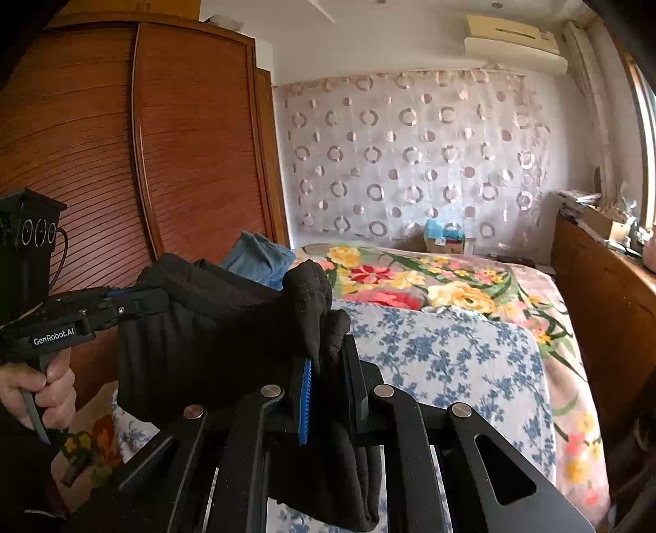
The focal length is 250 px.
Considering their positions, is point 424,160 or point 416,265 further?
point 424,160

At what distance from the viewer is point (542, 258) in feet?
5.37

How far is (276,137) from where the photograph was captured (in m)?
2.15

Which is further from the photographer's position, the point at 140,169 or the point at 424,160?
the point at 424,160

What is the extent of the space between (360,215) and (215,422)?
7.478 feet

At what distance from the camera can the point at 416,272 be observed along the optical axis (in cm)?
126.3

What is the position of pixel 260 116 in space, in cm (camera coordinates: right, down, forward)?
(-36.2, -93.0, 115.8)

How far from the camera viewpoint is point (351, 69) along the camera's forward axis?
1575 millimetres

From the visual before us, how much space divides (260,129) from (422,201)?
139.8 cm

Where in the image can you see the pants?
(213, 328)

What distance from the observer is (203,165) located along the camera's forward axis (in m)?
0.93

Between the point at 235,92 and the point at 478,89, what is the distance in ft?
5.71

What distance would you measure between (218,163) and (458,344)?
3.790ft

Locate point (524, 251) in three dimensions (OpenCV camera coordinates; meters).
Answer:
(1.705, -0.284, 1.705)

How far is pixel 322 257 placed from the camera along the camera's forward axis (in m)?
1.43

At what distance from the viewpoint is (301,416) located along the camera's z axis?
71mm

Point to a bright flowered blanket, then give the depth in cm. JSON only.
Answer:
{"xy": [431, 283], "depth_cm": 116.7}

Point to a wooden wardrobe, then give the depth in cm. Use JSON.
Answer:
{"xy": [123, 164], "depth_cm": 61.7}

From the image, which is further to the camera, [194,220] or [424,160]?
[424,160]

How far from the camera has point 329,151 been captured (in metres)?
2.04
